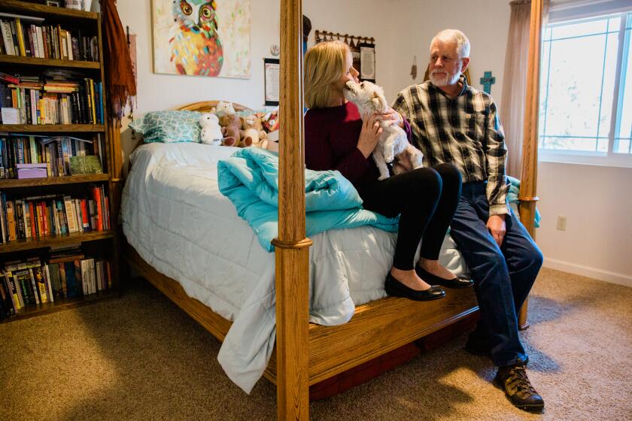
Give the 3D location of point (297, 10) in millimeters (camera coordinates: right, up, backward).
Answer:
(-47, 509, -1158)

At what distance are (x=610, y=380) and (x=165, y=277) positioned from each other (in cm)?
199

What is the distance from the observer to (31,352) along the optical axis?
6.54 ft

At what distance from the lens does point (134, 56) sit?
2865 mm

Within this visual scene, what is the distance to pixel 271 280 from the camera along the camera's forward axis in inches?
52.7

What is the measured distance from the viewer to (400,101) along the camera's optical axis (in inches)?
85.6

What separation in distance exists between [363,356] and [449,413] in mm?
360

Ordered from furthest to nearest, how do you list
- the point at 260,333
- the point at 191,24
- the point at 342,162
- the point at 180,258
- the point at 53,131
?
the point at 191,24 > the point at 53,131 > the point at 180,258 > the point at 342,162 > the point at 260,333

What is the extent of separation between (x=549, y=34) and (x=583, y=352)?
2.36 metres

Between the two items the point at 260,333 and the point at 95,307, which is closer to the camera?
the point at 260,333

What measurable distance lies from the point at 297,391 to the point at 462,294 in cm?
90

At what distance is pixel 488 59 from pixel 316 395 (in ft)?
9.95

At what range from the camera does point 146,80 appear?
2.94 metres

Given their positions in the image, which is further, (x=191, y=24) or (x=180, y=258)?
(x=191, y=24)

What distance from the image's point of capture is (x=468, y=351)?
6.58ft

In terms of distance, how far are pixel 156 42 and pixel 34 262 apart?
59.9 inches

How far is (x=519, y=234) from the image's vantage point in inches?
76.7

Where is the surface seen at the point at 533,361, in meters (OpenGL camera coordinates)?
(0.93, -0.65, -1.95)

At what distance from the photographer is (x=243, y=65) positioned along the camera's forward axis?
132 inches

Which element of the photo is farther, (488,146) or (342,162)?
(488,146)

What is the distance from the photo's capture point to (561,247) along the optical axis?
324 centimetres

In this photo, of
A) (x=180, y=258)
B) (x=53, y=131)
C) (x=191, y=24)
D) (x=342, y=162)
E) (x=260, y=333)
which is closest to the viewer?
(x=260, y=333)

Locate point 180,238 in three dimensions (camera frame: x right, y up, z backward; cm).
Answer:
(-60, -12, -202)
